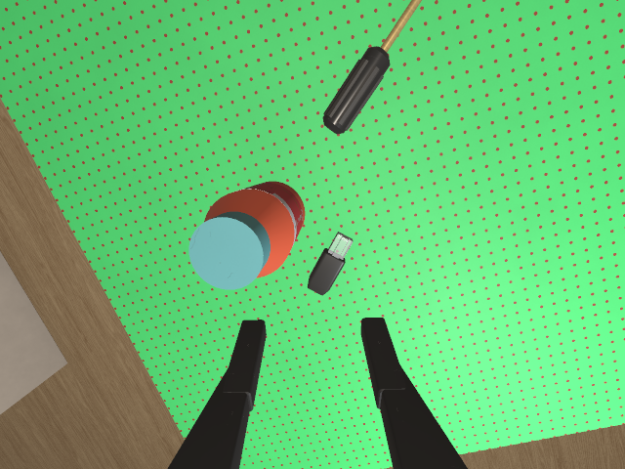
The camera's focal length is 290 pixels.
**how far between the screwdriver at (363, 79) and the spot at (218, 294)
1: 4.9 cm
2: 9.3 cm
3: 17.8 cm
4: 33.9 cm**
3: 17.8 cm

**Need the farther of the screwdriver at (363, 79) and the plug at (329, 265) from the camera.
1: the plug
2: the screwdriver**
1: the plug

**What's the straight distance from the plug at (329, 265) over to the bottle at (247, 234)?
1: 4.8 cm
2: 9.7 cm**
2: 9.7 cm

**Give the depth of the spot at (610, 180) relative to the camera.
1: 18.5 cm
2: 40.1 cm
3: 59.0 cm
4: 27.2 cm**
1: 18.5 cm

**How much distance lies between the spot at (610, 180) and the spot at (420, 308), point to point?
1: 22.3 cm
2: 14.3 cm**
2: 14.3 cm

**When you look at this photo, can you tell me which of the two, the spot at (544, 345) or the bottle at (247, 234), is positioned farther away from the camera that took it?
1: the bottle at (247, 234)
2: the spot at (544, 345)**
2: the spot at (544, 345)

**Which of the spot at (284, 108) and the spot at (218, 294) is at the greater distance from the camera?
1: the spot at (218, 294)
2: the spot at (284, 108)**
1: the spot at (218, 294)

